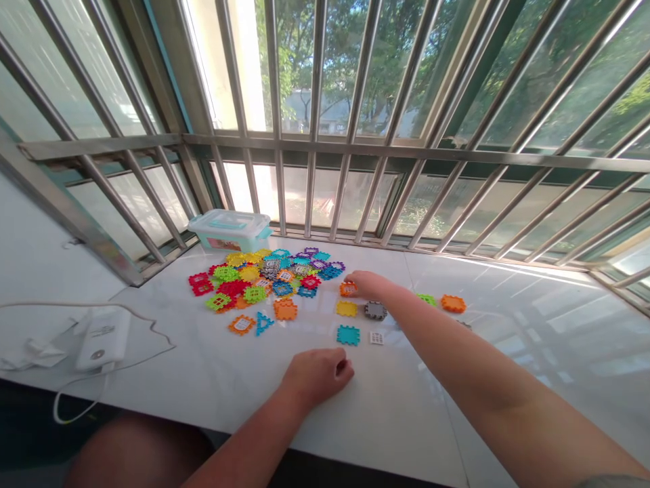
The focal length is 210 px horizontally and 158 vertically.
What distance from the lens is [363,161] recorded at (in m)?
0.64

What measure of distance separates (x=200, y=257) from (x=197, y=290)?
0.605 feet

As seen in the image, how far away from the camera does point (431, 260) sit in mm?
857

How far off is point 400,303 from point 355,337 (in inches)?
6.96

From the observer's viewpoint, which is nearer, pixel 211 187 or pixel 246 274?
pixel 246 274

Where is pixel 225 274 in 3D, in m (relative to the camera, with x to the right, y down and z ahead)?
(-0.301, 0.122, 0.611)

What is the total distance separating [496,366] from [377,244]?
0.60 metres

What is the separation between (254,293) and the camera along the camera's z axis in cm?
55.9

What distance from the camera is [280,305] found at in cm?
53.6

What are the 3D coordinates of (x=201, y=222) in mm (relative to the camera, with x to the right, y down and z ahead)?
(-423, -97, 691)

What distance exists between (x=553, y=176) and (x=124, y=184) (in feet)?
7.38

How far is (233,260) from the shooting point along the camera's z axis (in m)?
0.67

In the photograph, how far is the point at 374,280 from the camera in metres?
0.46

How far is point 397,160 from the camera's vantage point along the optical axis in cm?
64.3

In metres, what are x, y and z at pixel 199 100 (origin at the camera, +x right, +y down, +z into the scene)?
(-0.327, -0.488, 0.531)

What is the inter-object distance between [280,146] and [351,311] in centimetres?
61.9

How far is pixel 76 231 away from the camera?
1.356 feet

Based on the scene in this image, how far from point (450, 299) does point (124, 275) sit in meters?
0.90

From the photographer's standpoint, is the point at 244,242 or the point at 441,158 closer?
the point at 441,158

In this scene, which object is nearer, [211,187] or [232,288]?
[232,288]

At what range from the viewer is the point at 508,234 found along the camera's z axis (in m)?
0.92
